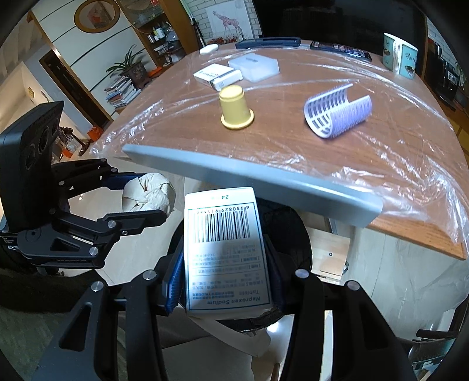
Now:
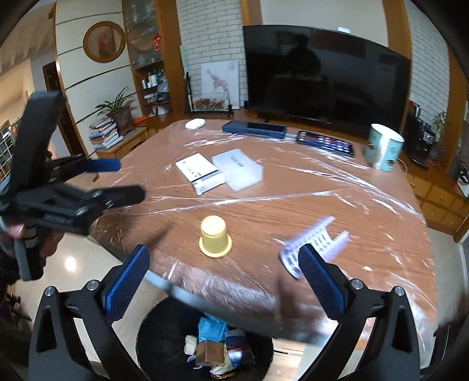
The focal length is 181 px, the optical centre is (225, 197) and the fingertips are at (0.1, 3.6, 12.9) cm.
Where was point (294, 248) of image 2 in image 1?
[316, 102]
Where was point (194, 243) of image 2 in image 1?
[217, 124]
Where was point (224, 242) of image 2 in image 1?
[245, 113]
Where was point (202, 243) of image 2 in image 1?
[224, 118]
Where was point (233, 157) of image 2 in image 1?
[248, 58]
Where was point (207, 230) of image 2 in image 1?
[225, 95]
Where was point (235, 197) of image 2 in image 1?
[254, 86]
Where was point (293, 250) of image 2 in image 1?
[315, 103]
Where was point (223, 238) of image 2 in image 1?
[244, 106]
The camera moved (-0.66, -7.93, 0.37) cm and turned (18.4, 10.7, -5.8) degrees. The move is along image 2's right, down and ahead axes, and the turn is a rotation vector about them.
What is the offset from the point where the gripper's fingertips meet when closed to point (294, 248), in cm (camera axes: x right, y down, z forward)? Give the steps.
Match in image 1: (316, 102)
Lens distortion: too large to triangulate
Depth ≈ 16.1 cm
Right of the camera ≈ 6.6 cm
Down from the camera ≈ 5.0 cm
From the fingertips = (right, down, depth) − fingertips = (6.6, 5.0, 16.1) − (0.1, 3.6, 12.9) = (6.5, 1.4, 3.2) cm
If I closed now, would that point be between the fingertips? no
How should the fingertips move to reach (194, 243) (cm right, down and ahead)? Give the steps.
Match in image 1: (217, 124)
Lens distortion: too large to triangulate
Depth ≈ 21.5 cm
Right of the camera ≈ -3.8 cm
Down from the camera ≈ 5.7 cm
From the fingertips = (right, down, depth) − fingertips = (-3.8, 5.7, 21.5) − (0.1, 3.6, 12.9) = (-3.9, 2.1, 8.6) cm
If I closed now, would that point be between the fingertips? no
